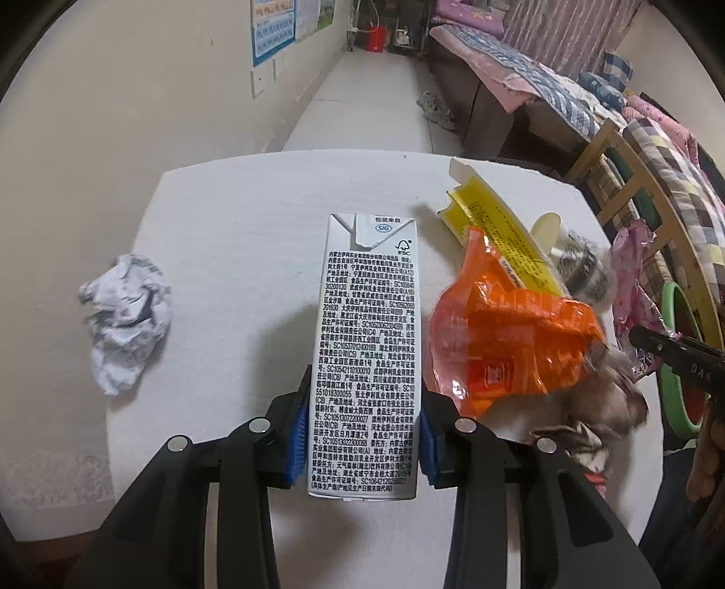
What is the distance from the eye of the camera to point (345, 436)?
0.267 ft

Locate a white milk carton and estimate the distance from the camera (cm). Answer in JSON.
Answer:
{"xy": [369, 326], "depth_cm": 9.4}

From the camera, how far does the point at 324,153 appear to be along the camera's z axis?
23.6cm

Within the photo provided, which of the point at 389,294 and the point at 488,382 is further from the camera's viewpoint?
the point at 488,382

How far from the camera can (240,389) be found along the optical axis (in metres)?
0.146

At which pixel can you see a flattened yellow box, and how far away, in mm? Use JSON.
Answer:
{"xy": [503, 231], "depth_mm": 170}

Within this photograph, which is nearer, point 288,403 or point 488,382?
point 288,403

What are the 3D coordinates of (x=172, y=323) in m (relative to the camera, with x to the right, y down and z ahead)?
(-0.128, 0.012, 0.154)

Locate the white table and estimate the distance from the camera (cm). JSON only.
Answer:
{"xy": [254, 218], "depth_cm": 19.5}

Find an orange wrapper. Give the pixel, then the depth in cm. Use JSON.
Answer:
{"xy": [508, 345], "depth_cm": 13.9}

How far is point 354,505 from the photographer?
0.127 metres

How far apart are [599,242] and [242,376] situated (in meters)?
0.408

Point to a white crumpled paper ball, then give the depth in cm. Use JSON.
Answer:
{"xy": [125, 317], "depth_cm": 10.7}

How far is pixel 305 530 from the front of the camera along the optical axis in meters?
0.116

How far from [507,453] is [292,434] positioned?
63 mm

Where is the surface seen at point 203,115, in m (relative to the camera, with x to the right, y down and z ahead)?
(-0.319, -0.378, 0.388)

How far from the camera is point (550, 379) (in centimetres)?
12.5

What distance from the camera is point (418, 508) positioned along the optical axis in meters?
0.129

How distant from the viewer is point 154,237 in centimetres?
17.7

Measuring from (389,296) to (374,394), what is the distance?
3.5 cm

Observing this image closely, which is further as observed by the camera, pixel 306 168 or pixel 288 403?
pixel 306 168

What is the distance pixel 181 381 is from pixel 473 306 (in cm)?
17.7
